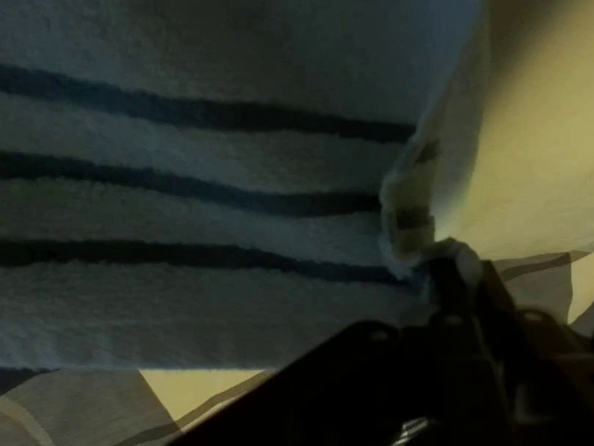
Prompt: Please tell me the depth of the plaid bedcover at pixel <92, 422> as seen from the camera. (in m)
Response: The plaid bedcover at pixel <92, 422> sits about 0.365 metres away.

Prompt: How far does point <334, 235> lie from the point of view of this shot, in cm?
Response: About 18.7 centimetres.

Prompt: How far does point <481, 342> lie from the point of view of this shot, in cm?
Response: Approximately 11.3 centimetres.

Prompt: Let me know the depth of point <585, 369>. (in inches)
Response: The depth is 3.7 inches.

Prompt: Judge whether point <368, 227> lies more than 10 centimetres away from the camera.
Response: yes

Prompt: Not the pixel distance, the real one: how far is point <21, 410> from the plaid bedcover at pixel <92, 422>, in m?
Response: They're about 0.040 metres apart.

